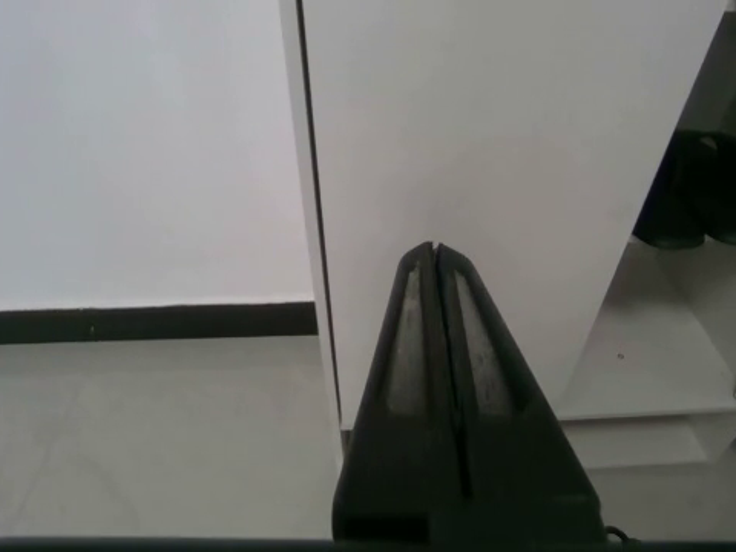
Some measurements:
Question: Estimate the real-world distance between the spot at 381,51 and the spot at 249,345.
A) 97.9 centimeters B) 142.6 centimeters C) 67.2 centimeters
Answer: C

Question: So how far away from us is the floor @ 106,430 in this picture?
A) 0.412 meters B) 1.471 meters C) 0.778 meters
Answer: C

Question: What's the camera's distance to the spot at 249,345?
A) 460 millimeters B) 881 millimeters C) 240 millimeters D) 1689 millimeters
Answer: B

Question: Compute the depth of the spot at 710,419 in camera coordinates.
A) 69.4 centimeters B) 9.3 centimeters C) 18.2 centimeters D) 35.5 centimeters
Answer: A

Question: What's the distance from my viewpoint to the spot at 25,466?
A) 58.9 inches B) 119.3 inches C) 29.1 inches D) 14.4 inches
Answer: C

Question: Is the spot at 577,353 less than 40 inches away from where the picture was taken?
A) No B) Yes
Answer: B

